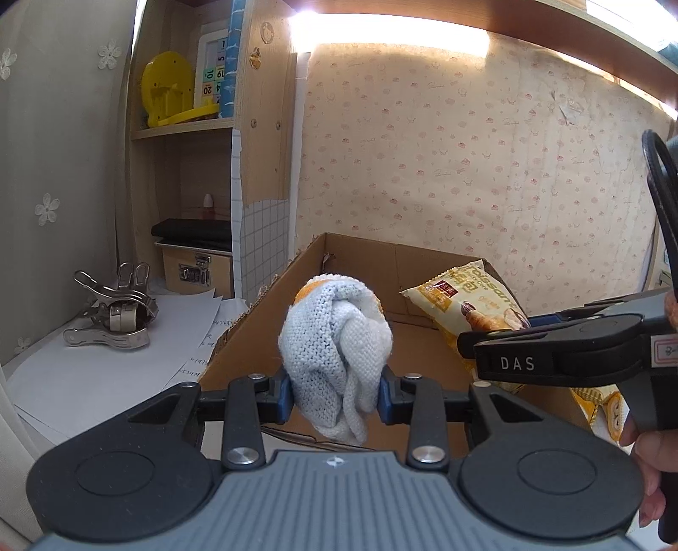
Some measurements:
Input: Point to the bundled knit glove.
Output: [339, 339]
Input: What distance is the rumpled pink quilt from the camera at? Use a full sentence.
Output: I don't see the rumpled pink quilt anywhere in the frame.
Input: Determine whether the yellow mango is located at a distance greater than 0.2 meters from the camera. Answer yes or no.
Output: I'd need a view that shows the yellow mango, and this one doesn't.
